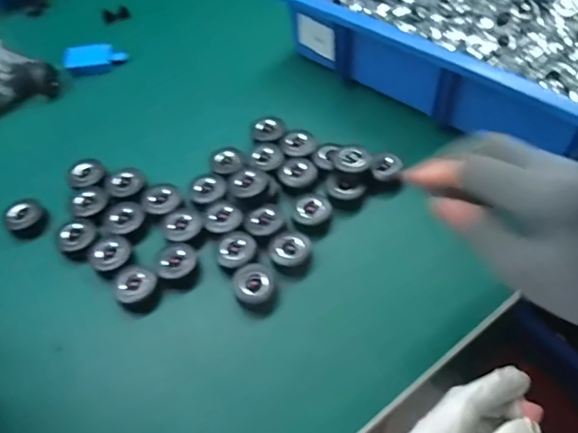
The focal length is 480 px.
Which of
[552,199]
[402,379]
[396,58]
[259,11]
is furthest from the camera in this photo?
[259,11]

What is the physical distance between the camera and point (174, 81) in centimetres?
75.8

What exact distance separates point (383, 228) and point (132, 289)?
0.232 metres

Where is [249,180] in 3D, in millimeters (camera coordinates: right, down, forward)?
(-37, -34, 452)

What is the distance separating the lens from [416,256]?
45.0 cm

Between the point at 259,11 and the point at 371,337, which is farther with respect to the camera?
the point at 259,11

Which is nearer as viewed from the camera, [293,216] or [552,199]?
[552,199]

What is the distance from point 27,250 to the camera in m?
0.540

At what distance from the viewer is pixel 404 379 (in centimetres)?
43.4

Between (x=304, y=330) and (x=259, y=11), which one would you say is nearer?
(x=304, y=330)

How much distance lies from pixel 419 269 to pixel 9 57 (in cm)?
51.1

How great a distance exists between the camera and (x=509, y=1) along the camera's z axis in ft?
1.720

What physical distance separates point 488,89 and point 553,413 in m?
0.423

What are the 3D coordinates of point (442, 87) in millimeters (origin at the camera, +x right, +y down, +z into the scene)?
(149, -125, 468)

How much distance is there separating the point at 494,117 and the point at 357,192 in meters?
0.148

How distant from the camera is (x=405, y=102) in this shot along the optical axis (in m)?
0.526

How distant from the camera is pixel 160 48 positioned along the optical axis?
0.748 meters

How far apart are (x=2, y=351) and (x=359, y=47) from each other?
436 mm

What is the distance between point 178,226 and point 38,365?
161mm

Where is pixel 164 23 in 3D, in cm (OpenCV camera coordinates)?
(-19.1, -29.8, 74.7)

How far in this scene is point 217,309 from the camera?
43.2 cm

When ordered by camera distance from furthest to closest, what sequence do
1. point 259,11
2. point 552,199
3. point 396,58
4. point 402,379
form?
point 259,11, point 396,58, point 402,379, point 552,199

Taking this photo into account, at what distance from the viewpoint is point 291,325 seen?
1.440 feet
